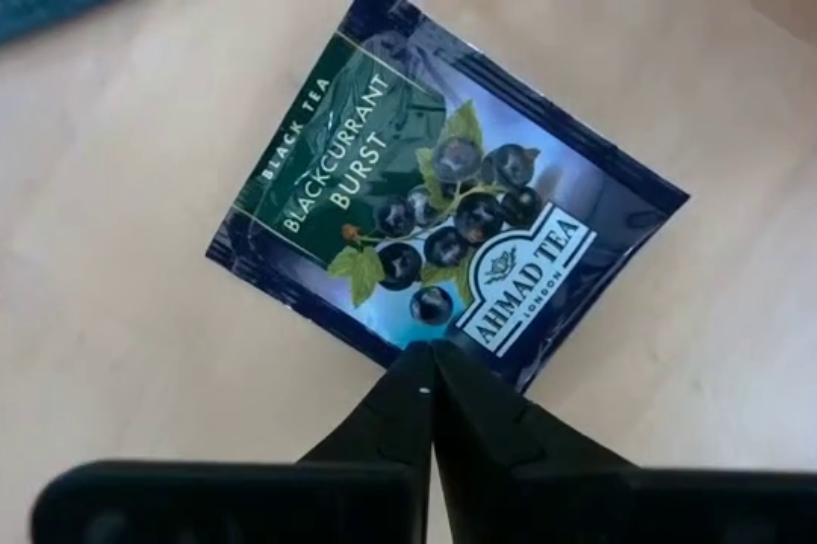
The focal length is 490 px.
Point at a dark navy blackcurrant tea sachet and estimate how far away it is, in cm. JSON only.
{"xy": [442, 218], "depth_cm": 9.8}
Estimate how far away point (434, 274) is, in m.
0.099
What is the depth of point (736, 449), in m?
0.098
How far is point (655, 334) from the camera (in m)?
0.098
